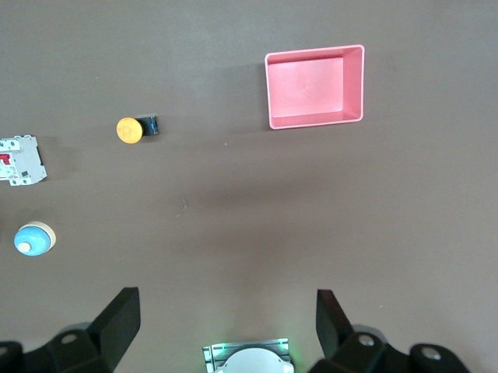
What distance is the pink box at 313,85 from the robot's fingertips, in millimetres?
434 millimetres
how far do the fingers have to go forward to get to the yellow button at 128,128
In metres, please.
0.301 metres
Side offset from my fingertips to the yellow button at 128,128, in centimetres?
16.9 centimetres to the left
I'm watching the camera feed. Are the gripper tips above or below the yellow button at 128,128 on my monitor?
below
